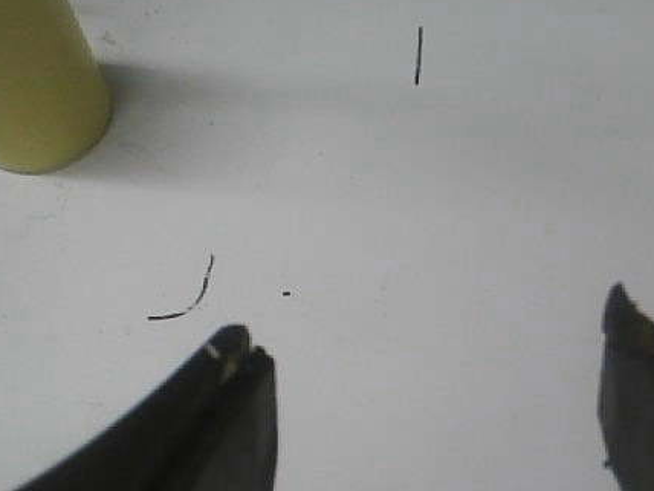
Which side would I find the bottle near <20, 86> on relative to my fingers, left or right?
Left, I think.
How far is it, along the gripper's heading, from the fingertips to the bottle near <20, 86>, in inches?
Estimated 7.3 inches.
